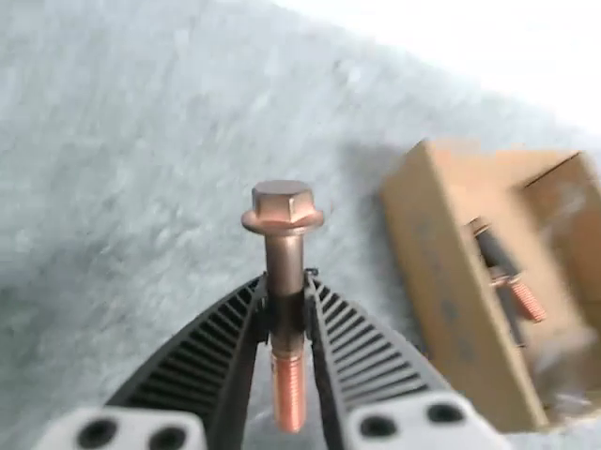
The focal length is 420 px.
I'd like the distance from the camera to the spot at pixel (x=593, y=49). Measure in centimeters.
40.6
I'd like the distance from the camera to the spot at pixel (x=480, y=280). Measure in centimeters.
21.6
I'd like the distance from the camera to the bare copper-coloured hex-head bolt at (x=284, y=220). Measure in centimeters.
10.5
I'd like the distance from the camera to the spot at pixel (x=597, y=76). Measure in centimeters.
43.3
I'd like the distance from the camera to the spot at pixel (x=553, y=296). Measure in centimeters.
31.4
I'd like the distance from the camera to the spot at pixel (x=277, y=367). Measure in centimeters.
12.2
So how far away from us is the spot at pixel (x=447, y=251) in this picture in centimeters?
23.5
